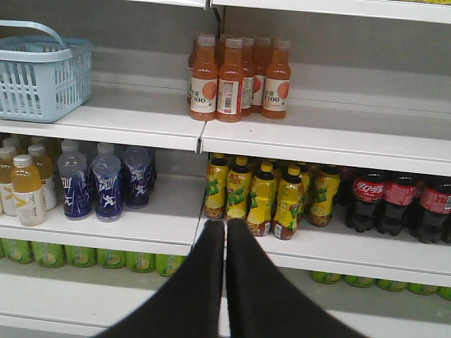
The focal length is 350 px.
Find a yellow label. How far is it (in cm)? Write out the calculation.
Position in the image: (238, 182)
Endpoints: (226, 193), (248, 196)
Span in pixels = √((248 − 226)² + (196 − 193)²) = 22 px
Actual span ≈ 5.9 cm
Depth = focal length × actual span ÷ span in pixels = 350 × 5.9 ÷ 22 = 93.9 cm
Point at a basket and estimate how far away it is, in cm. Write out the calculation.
Position in the image: (44, 70)
Endpoints: (46, 26), (46, 122)
Span in pixels = 122 − 26 = 96 px
Actual span ≈ 20.0 cm
Depth = focal length × actual span ÷ span in pixels = 350 × 20.0 ÷ 96 = 72.9 cm
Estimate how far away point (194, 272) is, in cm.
8.2
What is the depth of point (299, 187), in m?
0.882
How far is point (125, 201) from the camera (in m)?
1.032
